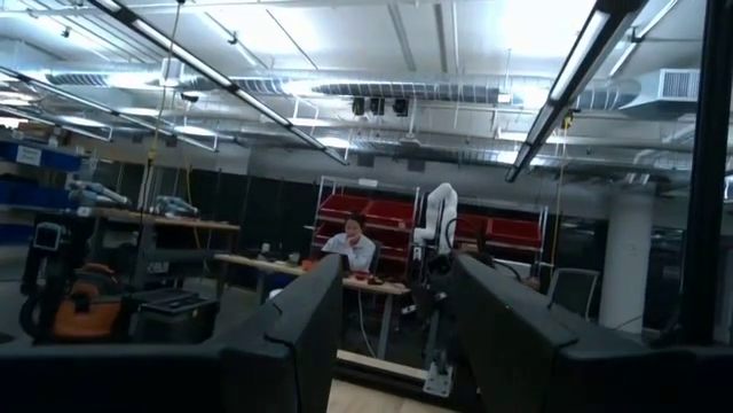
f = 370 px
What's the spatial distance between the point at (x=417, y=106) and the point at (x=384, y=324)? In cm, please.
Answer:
260.4 cm
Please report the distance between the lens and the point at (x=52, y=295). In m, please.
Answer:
2.424 m
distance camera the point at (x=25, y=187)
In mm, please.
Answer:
4031 mm
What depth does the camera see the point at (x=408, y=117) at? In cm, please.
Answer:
444.2 cm
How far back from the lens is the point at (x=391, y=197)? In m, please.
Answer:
3.951 m
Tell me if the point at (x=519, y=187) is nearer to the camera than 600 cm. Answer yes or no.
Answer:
yes
